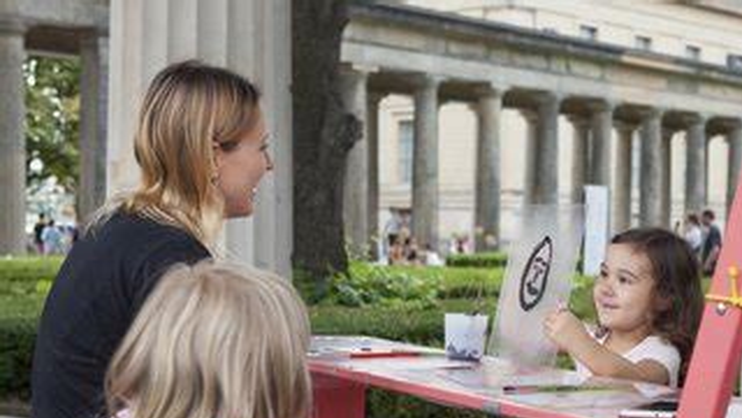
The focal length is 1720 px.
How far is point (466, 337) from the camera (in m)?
5.156
